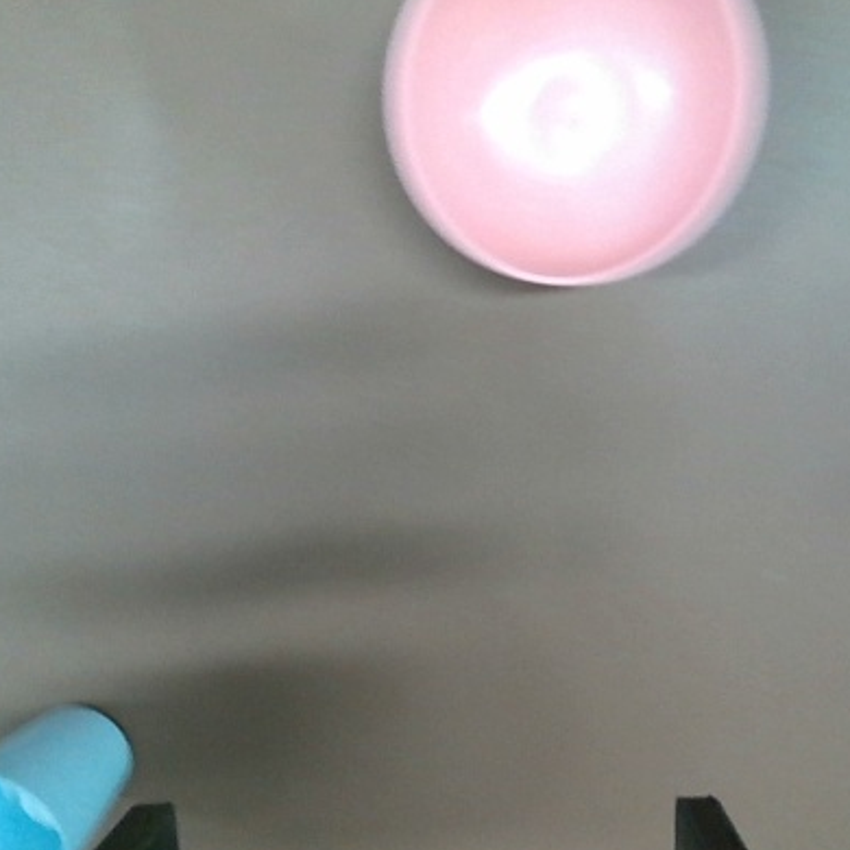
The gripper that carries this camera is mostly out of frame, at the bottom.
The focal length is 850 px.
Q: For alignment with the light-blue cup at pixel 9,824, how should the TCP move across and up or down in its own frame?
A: Left: 9.4 inches, then down: 5.6 inches.
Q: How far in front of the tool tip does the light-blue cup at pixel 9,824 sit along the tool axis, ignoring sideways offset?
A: 10.4 inches.
